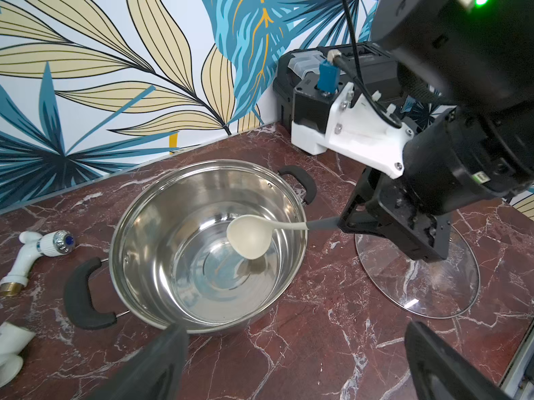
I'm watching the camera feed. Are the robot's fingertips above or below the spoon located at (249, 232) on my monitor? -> below
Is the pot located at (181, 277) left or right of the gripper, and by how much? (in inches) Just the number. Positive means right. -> -7.6
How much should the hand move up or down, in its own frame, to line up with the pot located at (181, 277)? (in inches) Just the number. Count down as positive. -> 7.6
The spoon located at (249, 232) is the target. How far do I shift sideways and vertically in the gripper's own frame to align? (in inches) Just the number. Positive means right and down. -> (-3.0, 5.0)
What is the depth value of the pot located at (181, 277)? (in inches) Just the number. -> 15.3
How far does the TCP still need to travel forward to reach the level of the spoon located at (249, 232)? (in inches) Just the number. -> 10.1
